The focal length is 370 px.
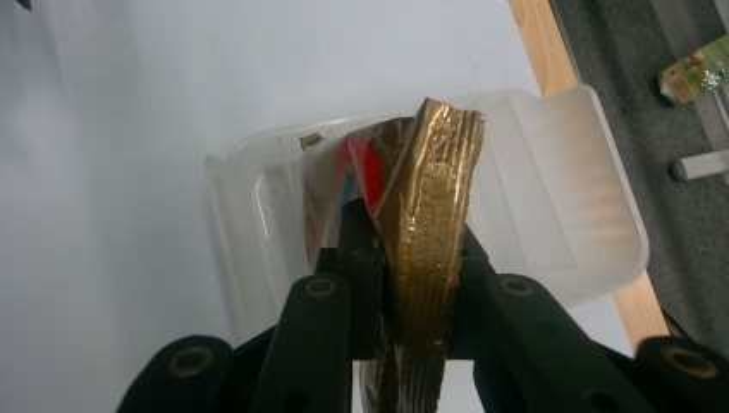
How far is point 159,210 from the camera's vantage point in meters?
0.258

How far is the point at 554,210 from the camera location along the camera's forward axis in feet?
0.867

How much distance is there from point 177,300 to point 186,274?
0.058ft

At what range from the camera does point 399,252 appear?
0.079 meters

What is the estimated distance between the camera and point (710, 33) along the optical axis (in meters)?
1.299

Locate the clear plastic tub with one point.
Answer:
[594,172]

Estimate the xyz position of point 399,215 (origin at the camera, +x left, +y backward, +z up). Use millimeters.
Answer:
(-8, -79, -2)

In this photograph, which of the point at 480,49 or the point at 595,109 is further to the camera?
the point at 480,49

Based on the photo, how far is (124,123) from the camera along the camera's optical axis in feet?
0.863

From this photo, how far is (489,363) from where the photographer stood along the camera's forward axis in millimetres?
68

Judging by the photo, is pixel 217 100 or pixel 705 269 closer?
pixel 217 100

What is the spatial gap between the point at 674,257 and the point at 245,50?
1382 mm

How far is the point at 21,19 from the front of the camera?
0.260 metres

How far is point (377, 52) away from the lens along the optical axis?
0.305 m

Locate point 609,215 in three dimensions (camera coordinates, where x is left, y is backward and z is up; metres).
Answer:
(-0.158, -0.238, -0.005)

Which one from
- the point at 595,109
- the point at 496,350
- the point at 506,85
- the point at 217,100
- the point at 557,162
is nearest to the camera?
the point at 496,350

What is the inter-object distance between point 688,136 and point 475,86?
1337 mm

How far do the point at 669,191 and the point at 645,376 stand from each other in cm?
145.2
